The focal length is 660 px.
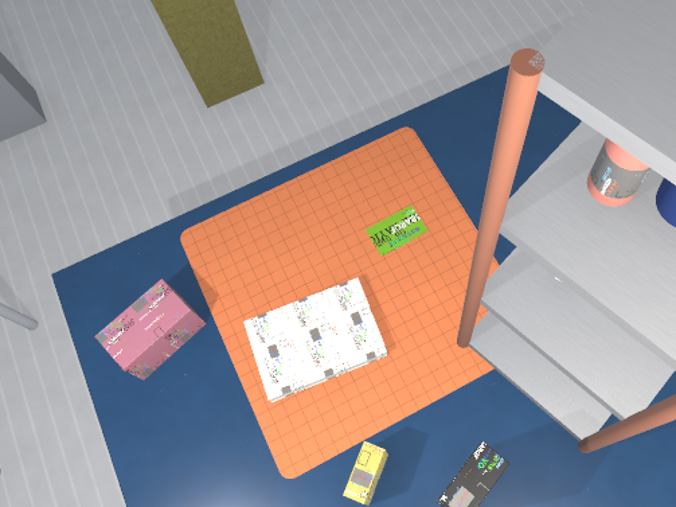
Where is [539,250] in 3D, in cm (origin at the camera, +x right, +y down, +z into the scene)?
(17.2, -0.2, 54.6)

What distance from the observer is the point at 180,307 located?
967 millimetres

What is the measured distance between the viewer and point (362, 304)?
989mm

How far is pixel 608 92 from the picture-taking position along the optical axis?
1.157 ft

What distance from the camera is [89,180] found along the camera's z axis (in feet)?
6.679

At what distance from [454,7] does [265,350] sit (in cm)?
156.9

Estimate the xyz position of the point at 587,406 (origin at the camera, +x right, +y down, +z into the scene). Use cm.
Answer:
(35.1, 21.6, 89.8)

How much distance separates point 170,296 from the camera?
0.975m

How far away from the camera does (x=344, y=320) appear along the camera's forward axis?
98.4 cm

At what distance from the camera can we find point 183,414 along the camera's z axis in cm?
98.6

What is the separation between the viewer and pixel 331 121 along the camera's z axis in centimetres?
201.6

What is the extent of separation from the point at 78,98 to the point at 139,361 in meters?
1.458

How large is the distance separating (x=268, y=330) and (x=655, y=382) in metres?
0.541

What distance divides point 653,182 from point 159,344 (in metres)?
0.701
